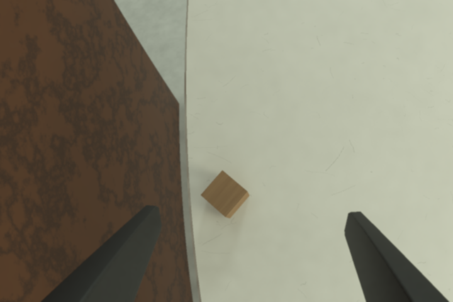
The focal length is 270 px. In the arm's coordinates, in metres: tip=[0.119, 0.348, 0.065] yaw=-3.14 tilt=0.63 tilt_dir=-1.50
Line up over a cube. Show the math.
Cube: at (225, 194)
Where the gripper would land if it went straight down: (257, 224)
Error right in the image ≈ -0.017 m
Error up in the image ≈ 0.014 m
Image right, in the arm's axes = (cos(yaw), sin(yaw)) = (cos(-3.14), sin(-3.14)) = (-1.000, -0.002)
Image up, in the arm's axes = (-sin(yaw), cos(yaw)) = (0.002, -1.000)
Move = error right × image right + error up × image up = -0.017 × (-1.000, -0.002) + 0.014 × (0.002, -1.000) = (0.017, -0.014) m
Target = tip + move = (0.119, 0.348) + (0.017, -0.014) = (0.136, 0.334) m
Distance to move = √(0.017² + (-0.014)²) = 0.022 m
Lined up before moving (within 0.02 m)? 0.022 ≥ 0.02, so no
